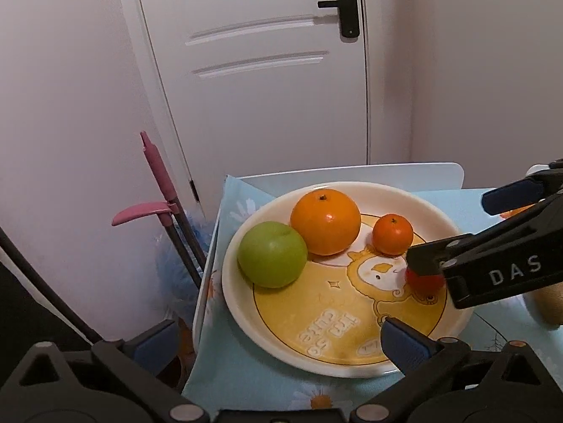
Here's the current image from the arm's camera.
Robot gripper fingers open to 0.1 m: is the small green fruit located at column 273, row 250 too wide to fit between them? Yes or no?
Answer:
No.
The plate located at column 319, row 325 is where the red tomato located at column 427, row 285 has to end up. Which way does it move, left or right?
Answer:
Left.
Against the small green fruit located at column 273, row 250, is the plate located at column 319, row 325 down or up in the picture?
Answer:
Down.
